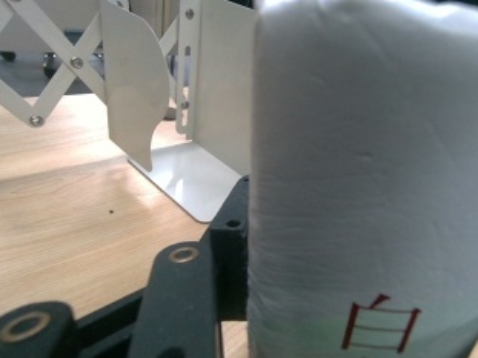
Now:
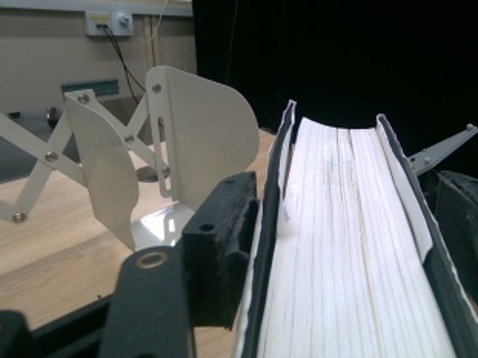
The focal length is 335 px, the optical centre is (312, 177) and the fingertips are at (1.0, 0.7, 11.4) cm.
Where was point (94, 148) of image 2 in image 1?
[119, 64]
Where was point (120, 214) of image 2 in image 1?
[139, 139]
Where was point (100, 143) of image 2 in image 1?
[126, 59]
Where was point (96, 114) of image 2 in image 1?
[135, 17]
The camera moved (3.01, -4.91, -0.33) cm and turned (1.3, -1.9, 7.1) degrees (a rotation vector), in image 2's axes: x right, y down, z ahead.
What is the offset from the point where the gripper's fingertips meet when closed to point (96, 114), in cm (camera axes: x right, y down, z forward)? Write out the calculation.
In image 1: (135, 17)
Lens distortion: small
Corrected for the turn = (135, 17) rotated by (-1.3, 1.9, -7.1) degrees = (133, 51)
Shift in y = 51 − 114 = -63 px
Pixels from centre = 51 − 177 = -126 px
Depth = (focal length × move down − pixels from centre × move ahead) ÷ shift = (335 × (-4.91) − (-126) × (-0.33)) ÷ (-63) = (-1644.85 − 41.58) ÷ (-63) = -1686.43 ÷ (-63) = 26.8 cm
Right of the camera ≈ -17.5 cm
Down from the camera ≈ -5.0 cm
From the fingertips = (right, down, depth) − fingertips = (-17.5, -5.0, 26.8) − (1.0, 0.7, 11.4) = (-18.5, -5.7, 15.4) cm
If I closed now, would that point be between the fingertips? no
